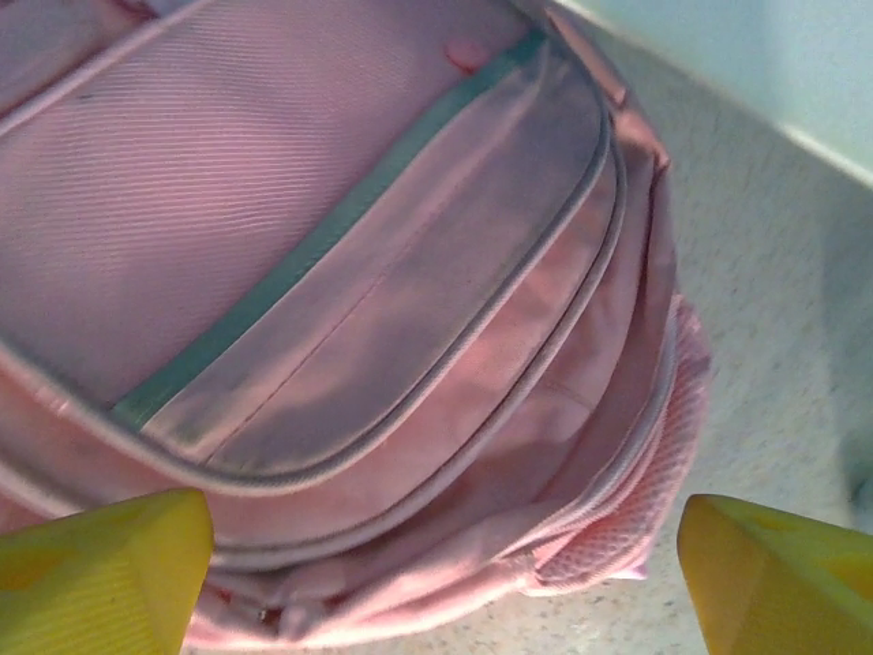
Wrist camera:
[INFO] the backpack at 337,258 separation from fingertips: 9 cm
